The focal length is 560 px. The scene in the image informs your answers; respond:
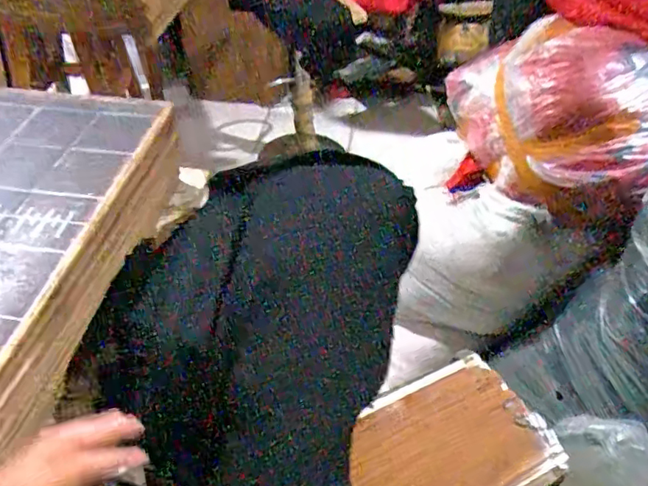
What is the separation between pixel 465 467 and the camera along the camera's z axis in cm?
84.0

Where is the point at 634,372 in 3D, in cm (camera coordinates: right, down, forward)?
(57.1, 23.8, 102.0)

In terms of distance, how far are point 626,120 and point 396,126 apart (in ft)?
5.791

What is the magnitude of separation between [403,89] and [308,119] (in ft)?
1.685

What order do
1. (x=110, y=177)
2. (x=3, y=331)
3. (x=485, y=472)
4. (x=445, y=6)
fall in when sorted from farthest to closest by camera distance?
(x=445, y=6) > (x=485, y=472) > (x=110, y=177) > (x=3, y=331)

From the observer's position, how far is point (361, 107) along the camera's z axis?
2618 mm

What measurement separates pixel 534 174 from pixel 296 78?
1.284 m

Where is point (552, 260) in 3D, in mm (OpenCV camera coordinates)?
(495, 38, 1205)

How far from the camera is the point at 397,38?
2422mm

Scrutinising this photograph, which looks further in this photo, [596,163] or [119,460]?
[596,163]

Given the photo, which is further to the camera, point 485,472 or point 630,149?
point 630,149

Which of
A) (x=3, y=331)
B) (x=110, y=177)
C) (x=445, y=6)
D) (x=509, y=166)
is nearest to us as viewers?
(x=3, y=331)

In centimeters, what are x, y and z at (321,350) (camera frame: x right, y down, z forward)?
(-0.3, 14.7, 76.2)

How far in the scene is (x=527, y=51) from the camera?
1.155 meters

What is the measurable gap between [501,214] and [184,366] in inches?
29.78

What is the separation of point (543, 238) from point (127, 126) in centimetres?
85.1

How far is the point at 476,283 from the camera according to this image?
1289 mm

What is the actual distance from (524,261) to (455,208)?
18.9 cm

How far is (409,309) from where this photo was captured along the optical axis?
4.488 feet

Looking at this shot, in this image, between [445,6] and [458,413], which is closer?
[458,413]

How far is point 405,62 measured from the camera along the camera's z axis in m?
2.523

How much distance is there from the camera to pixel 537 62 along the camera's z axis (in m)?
1.067

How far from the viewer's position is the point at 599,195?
109.4cm
